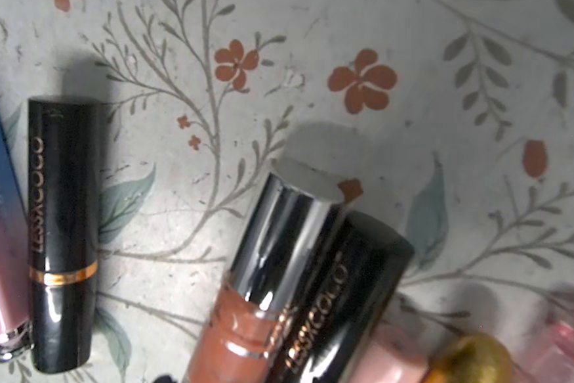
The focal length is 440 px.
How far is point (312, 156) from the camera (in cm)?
12.5
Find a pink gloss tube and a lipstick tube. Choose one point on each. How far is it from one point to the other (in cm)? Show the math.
Pink gloss tube: pixel (393, 366), depth ≈ 11.6 cm
Lipstick tube: pixel (65, 119), depth ≈ 11.9 cm
Difference in the image plane ≈ 10.6 cm
Depth difference = 11.9 − 11.6 = 0.3 cm
Distance = √(difference in the image plane² + depth difference²) = √(10.6² + 0.3²) = 10.6 cm
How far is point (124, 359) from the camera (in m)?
0.15
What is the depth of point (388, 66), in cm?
11.7
